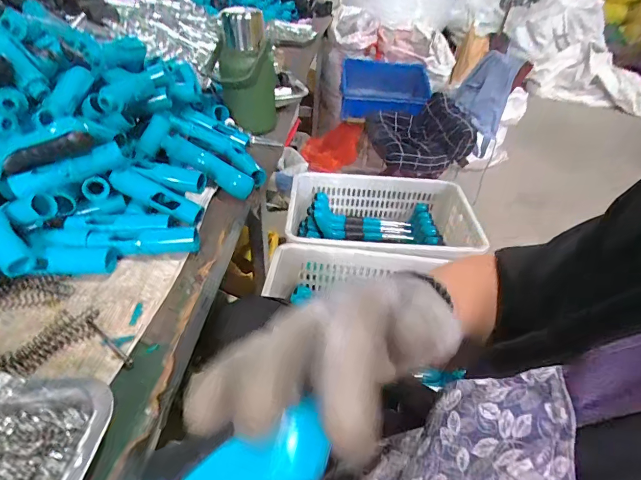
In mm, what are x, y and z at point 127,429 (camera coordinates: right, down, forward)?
(-156, 153, 314)

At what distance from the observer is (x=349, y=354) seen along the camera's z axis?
5.52 inches

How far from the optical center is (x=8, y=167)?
0.439 meters

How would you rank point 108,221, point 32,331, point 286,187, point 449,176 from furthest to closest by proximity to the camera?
point 449,176 → point 286,187 → point 108,221 → point 32,331

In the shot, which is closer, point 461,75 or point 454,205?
point 454,205

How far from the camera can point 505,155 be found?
2.035 meters

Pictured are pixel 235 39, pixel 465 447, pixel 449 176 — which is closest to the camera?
pixel 465 447

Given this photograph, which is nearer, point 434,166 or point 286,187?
point 434,166

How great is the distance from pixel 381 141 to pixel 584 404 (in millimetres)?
1191

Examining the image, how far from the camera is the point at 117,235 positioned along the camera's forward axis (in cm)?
45.6

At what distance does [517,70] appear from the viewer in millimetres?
1184

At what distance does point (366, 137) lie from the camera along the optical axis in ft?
6.069

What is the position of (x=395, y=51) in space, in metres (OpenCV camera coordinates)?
(0.352, -0.887, 1.827)

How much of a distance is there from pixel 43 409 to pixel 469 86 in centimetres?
145.1

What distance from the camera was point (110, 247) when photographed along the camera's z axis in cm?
44.0

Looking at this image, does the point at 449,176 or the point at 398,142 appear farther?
the point at 449,176

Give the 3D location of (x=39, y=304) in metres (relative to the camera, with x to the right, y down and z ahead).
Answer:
(-0.286, 0.066, 0.396)

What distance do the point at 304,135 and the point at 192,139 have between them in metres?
1.482

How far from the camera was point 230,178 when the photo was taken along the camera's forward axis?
0.562 meters

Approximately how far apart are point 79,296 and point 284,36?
1209 millimetres

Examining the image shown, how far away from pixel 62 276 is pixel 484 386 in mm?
426

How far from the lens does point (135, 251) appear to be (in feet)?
1.481

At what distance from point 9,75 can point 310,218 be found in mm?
833
